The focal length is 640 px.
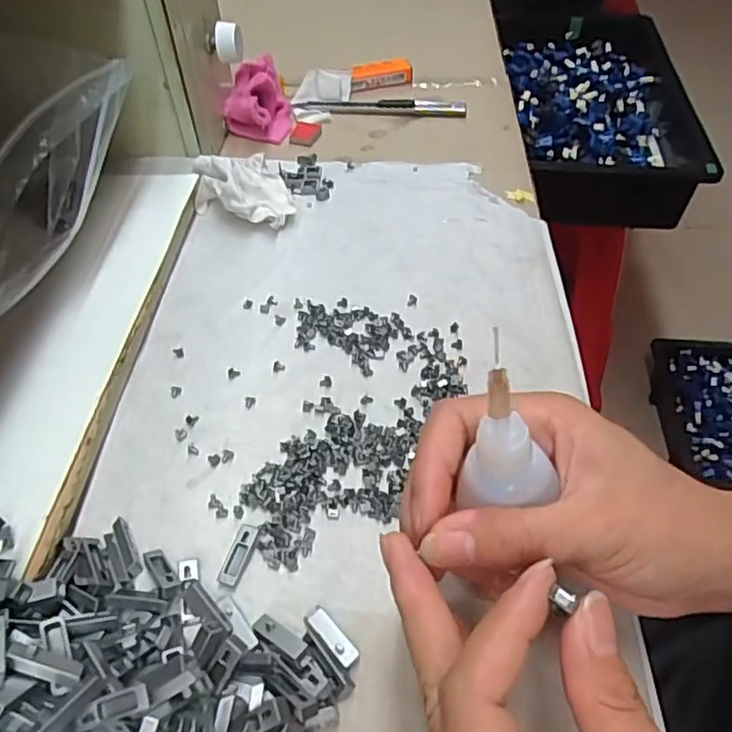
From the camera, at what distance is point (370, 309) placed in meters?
0.348

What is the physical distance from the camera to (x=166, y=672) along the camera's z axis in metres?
0.213

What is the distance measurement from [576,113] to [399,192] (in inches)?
20.41

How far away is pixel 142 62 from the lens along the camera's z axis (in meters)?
0.380

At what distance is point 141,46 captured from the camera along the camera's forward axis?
14.69 inches

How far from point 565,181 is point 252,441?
57.5 cm

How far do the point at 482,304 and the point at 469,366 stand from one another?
4.5cm

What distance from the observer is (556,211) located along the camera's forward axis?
78.5 centimetres

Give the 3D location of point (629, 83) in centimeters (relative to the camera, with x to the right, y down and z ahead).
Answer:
(37.1, -39.8, 89.6)

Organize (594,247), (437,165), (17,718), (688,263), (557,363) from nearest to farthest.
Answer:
(17,718) < (557,363) < (437,165) < (594,247) < (688,263)

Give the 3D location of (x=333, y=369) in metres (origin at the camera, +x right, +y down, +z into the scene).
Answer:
(-0.017, 0.002, 0.322)

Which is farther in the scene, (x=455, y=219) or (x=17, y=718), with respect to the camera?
(x=455, y=219)

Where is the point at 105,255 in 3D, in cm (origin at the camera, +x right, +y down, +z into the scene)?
(-14.3, -6.1, 35.0)

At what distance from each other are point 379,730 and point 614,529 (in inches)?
4.20

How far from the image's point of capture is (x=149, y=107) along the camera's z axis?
40.0cm

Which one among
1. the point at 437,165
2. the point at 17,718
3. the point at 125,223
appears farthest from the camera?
the point at 437,165

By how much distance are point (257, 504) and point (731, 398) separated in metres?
1.048

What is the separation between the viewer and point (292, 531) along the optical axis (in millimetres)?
263

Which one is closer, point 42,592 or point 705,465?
point 42,592

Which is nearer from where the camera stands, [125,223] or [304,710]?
[304,710]

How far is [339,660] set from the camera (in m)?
0.226

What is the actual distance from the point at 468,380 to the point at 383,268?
0.096 meters

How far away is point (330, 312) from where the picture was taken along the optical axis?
0.349m
